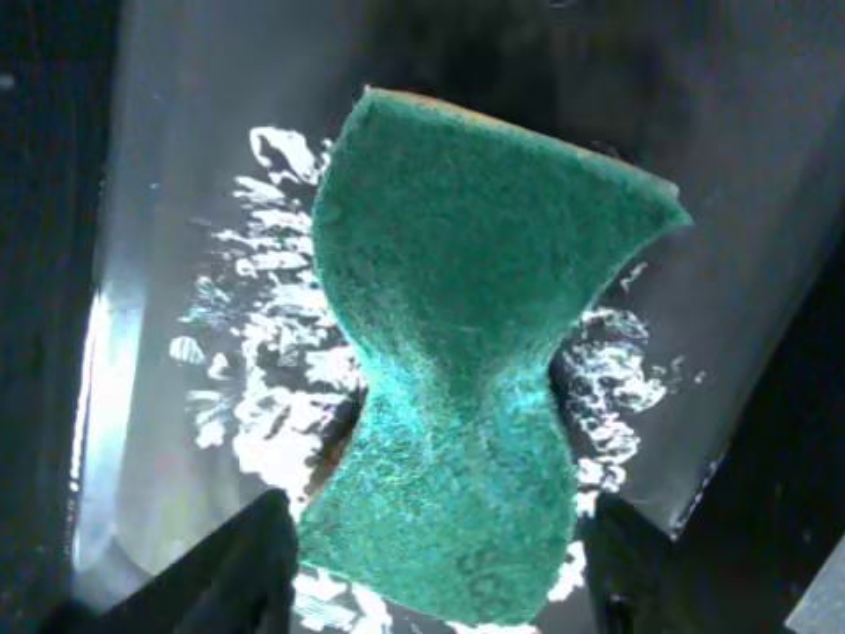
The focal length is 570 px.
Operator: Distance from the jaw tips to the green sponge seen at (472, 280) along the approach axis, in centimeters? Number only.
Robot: 3.2
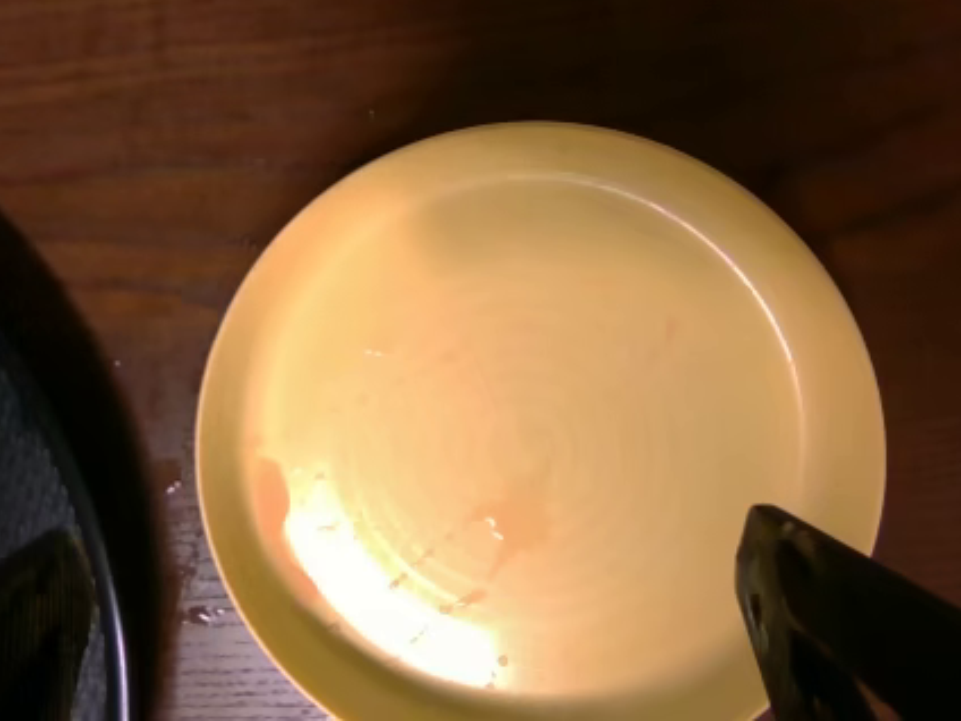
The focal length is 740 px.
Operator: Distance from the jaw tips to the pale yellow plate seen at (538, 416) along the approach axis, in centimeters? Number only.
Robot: 12.0
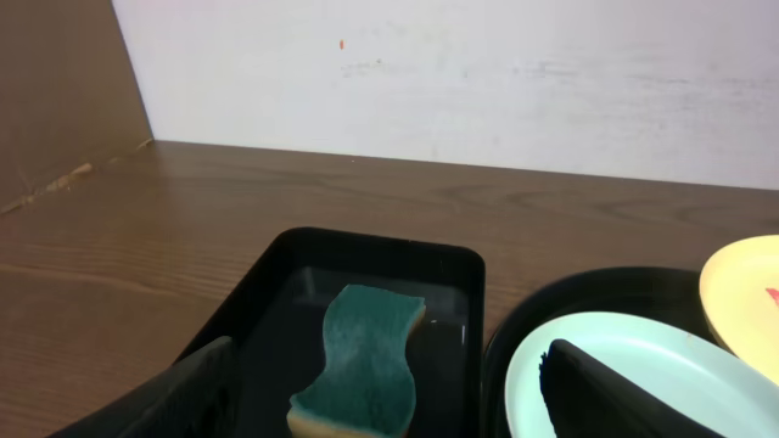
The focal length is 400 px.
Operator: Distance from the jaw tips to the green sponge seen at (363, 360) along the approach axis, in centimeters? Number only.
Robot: 12.0
